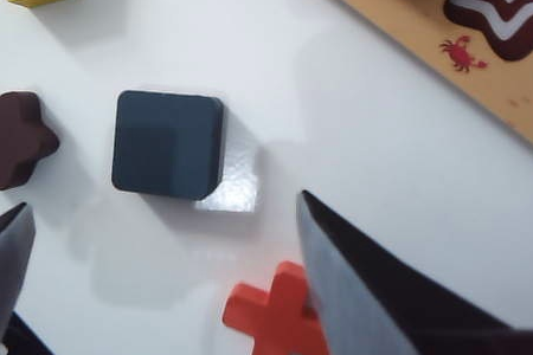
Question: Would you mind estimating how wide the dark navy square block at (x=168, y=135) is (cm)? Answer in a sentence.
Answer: The width across the dark navy square block at (x=168, y=135) works out to 3.2 cm.

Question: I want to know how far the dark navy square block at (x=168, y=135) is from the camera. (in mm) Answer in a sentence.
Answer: The dark navy square block at (x=168, y=135) appears at a camera distance of 161 mm.

